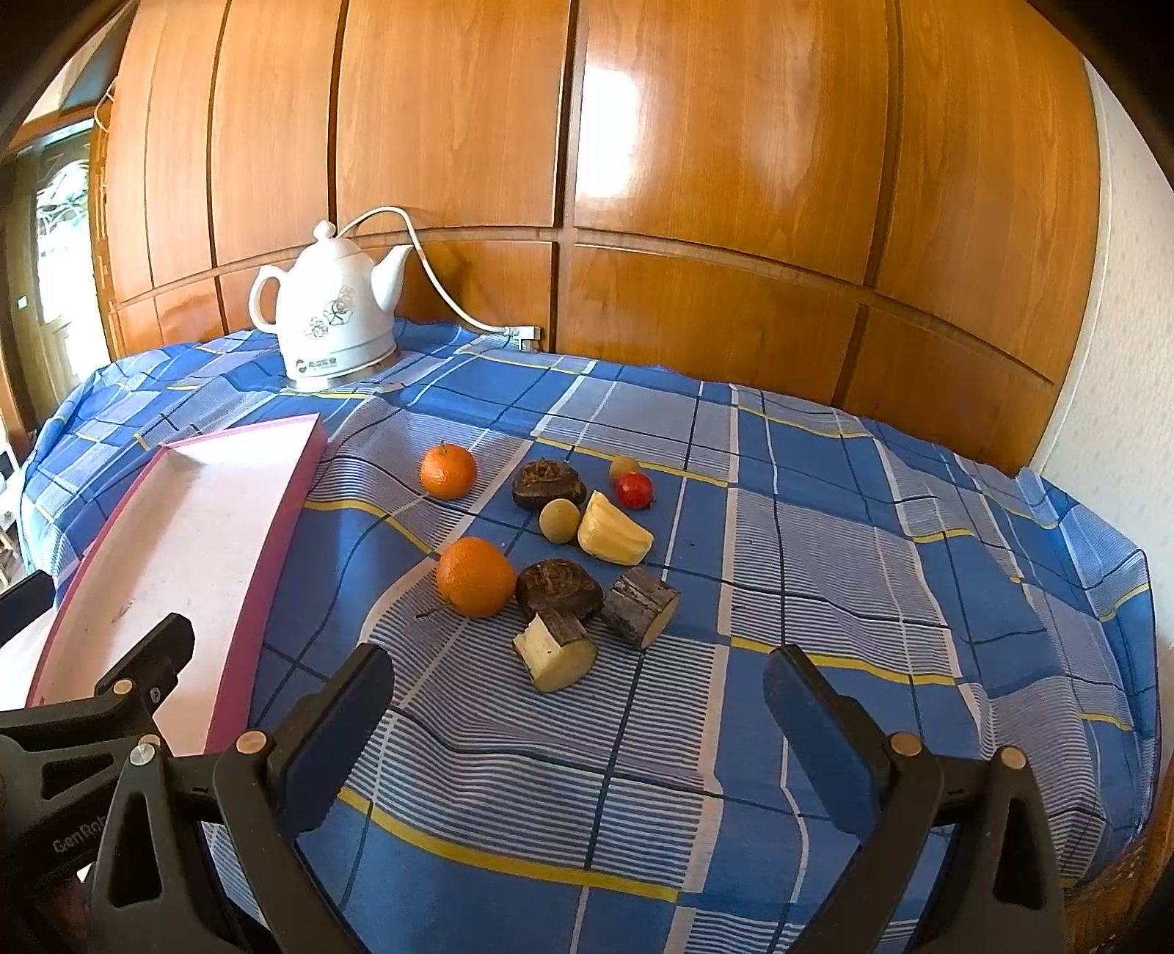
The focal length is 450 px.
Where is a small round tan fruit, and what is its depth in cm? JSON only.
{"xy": [560, 514], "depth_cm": 28.1}
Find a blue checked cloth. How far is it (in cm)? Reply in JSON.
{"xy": [637, 809], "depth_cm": 14.1}
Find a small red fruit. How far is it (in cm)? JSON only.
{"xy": [633, 488], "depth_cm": 31.6}
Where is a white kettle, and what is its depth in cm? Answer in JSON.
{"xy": [332, 323], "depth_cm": 41.5}
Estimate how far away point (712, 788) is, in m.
0.14
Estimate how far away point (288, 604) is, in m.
0.22
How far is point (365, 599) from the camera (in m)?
0.21
